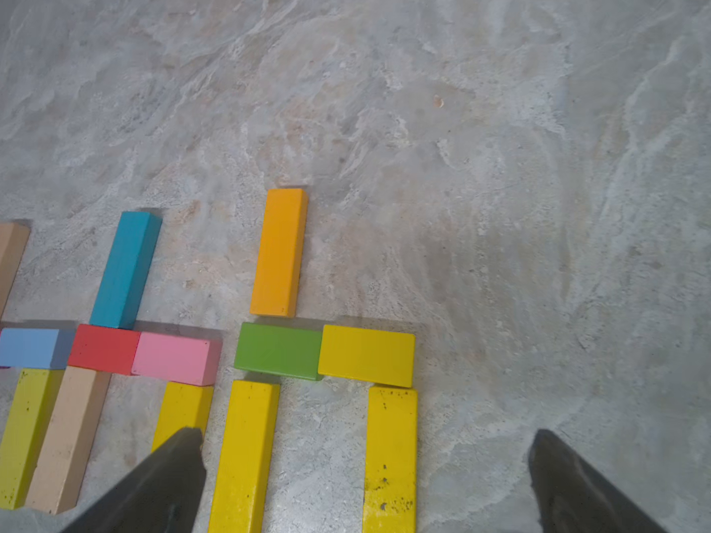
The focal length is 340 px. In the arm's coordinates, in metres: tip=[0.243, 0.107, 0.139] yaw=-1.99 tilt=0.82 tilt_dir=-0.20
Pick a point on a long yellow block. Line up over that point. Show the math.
Long yellow block: at (391, 413)
Spot straight below the gripper: (407, 407)
Gap right in the picture ≈ -0.010 m
Gap up in the picture ≈ -0.003 m
Picture right, in the arm's axes = (cos(yaw), sin(yaw)) = (cos(-1.99), sin(-1.99)) = (-0.407, -0.913)
Picture up, in the arm's axes = (-sin(yaw), cos(yaw)) = (0.913, -0.407)
Move = gap right × picture right + gap up × picture up = -0.010 × (-0.407, -0.913) + (-0.003) × (0.913, -0.407) = (0.001, 0.010) m
Target = tip + move = (0.243, 0.107) + (0.001, 0.010) = (0.244, 0.117) m
Distance to move = √(0.001² + 0.010²) = 0.010 m
Already lined up (within 0.02 m)? 0.010 < 0.02, so yes
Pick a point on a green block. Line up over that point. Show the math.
Green block: at (277, 351)
Spot straight below the gripper: (407, 407)
Gap right in the picture ≈ -0.086 m
Gap up in the picture ≈ 0.032 m
Picture right, in the arm's axes = (cos(yaw), sin(yaw)) = (cos(-1.99), sin(-1.99)) = (-0.407, -0.913)
Picture up, in the arm's axes = (-sin(yaw), cos(yaw)) = (0.913, -0.407)
Move = gap right × picture right + gap up × picture up = -0.086 × (-0.407, -0.913) + 0.032 × (0.913, -0.407) = (0.064, 0.065) m
Target = tip + move = (0.243, 0.107) + (0.064, 0.065) = (0.307, 0.172) m
Distance to move = √(0.064² + 0.065²) = 0.091 m
Already lined up (within 0.02 m)? 0.091 ≥ 0.02, so no
